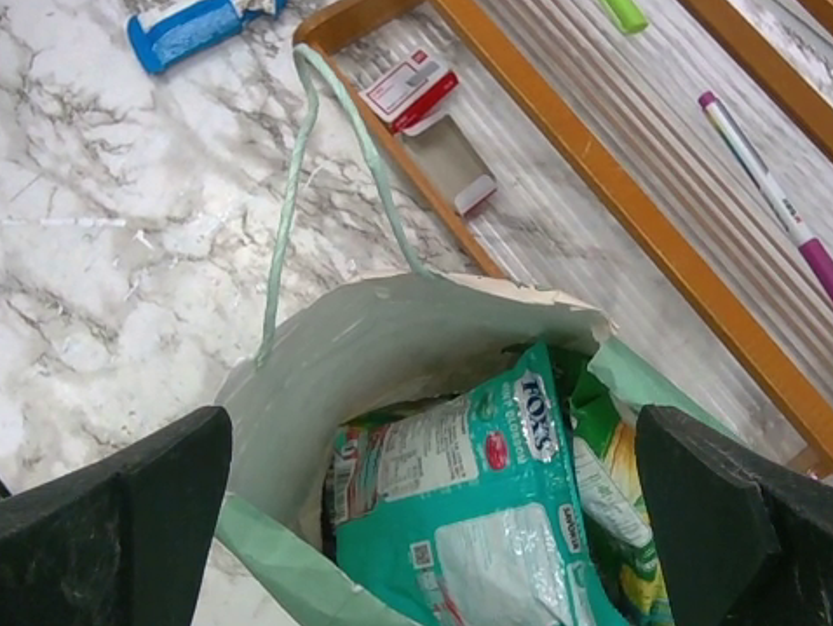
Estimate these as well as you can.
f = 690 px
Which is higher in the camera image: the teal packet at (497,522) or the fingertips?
In the camera image, the fingertips appear higher than the teal packet at (497,522).
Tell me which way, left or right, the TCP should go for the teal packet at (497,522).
Relative to the gripper, the teal packet at (497,522) is on the right.
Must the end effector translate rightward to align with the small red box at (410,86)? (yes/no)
no
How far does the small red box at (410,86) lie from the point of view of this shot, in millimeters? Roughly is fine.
The distance from the camera to the small red box at (410,86) is 529 millimetres.
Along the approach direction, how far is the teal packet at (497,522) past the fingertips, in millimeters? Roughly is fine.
Along the tool axis, the teal packet at (497,522) sits beyond the tool tip by 53 millimetres.
